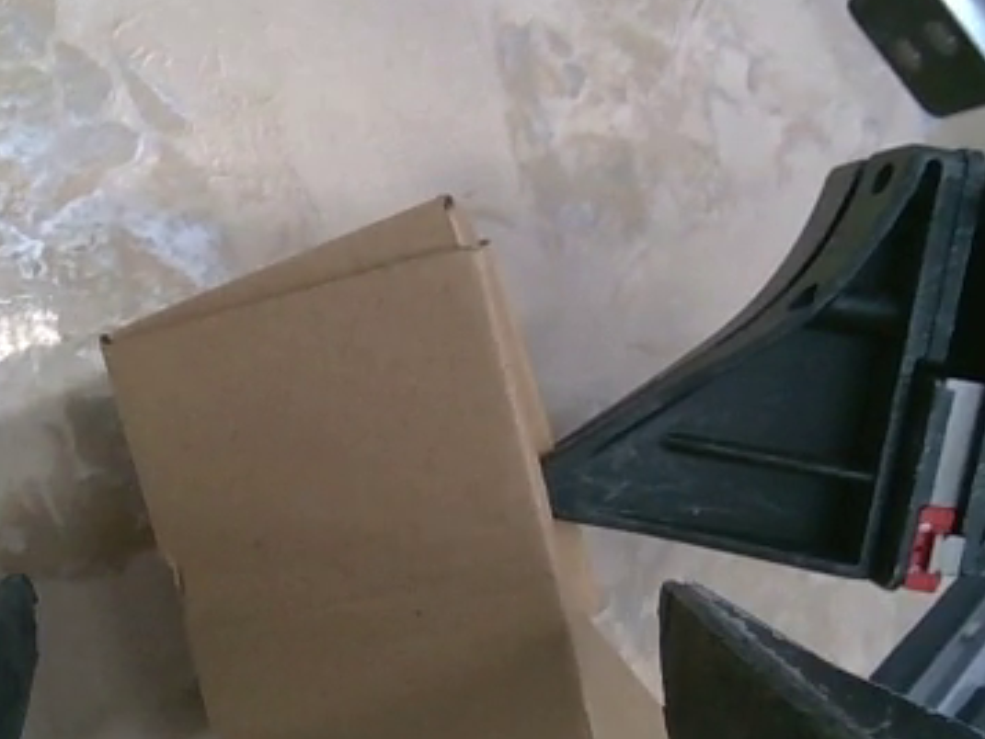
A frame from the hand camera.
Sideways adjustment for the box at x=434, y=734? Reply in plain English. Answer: To be in line with the box, the fingertips should slide 1.3 centimeters to the right.
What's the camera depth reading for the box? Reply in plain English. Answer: The z-distance from the camera to the box is 17.2 centimeters.
